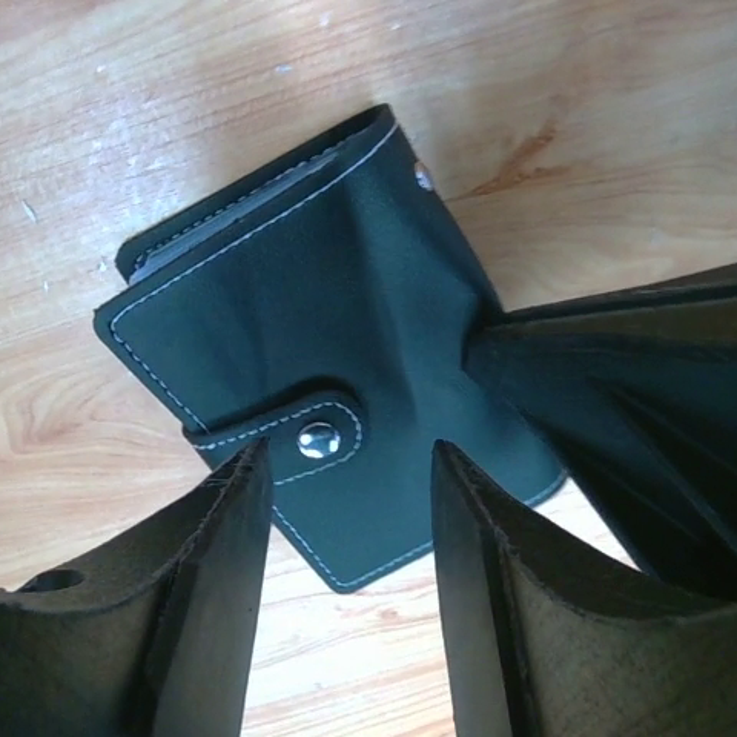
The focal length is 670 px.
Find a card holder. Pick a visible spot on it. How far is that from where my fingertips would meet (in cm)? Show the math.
Where the fingertips would meet: pixel (349, 453), depth ~ 14.9 cm
Card holder: pixel (304, 300), depth ~ 14.6 cm
Forward = object depth - fingertip depth = 14.6 - 14.9 = -0.3 cm
Right of the fingertips ~ -1.0 cm
Down from the fingertips ~ -3.4 cm
Distance = sqrt(forward**2 + right**2 + down**2) = sqrt((-0.3)**2 + (-1.0)**2 + (-3.4)**2) = 3.6 cm
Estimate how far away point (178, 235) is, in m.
0.148
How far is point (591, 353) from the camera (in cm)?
12.1
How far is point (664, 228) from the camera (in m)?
0.165
